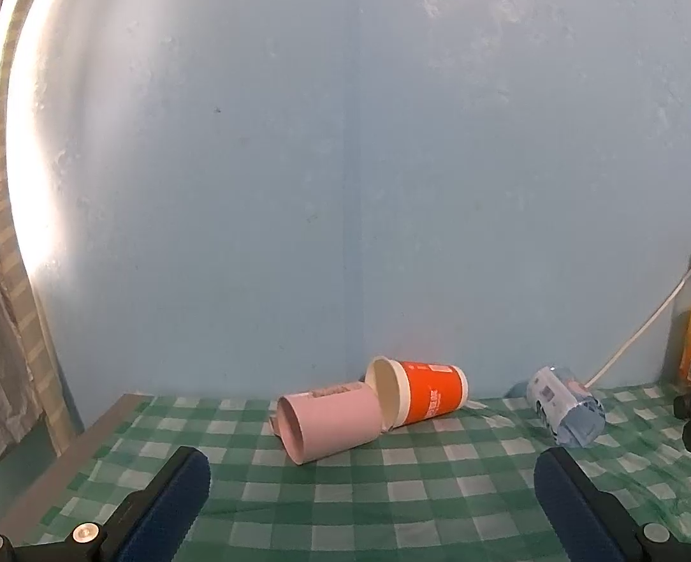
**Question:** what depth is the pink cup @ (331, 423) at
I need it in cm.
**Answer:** 37cm

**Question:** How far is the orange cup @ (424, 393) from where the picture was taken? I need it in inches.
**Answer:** 17in

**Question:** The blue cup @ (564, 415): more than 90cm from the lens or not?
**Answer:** no

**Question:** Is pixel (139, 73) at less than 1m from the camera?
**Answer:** yes

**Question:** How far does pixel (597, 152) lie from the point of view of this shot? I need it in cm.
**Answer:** 46cm

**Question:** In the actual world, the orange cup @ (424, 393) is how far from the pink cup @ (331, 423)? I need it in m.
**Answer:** 0.12m

